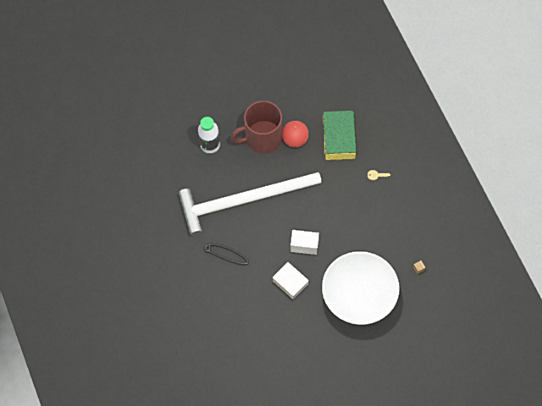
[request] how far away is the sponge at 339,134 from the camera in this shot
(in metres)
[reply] 2.95
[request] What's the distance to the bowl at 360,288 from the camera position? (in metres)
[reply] 2.83
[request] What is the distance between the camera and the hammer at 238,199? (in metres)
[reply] 2.90
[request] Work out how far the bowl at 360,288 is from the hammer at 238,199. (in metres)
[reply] 0.35
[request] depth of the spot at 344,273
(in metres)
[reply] 2.84
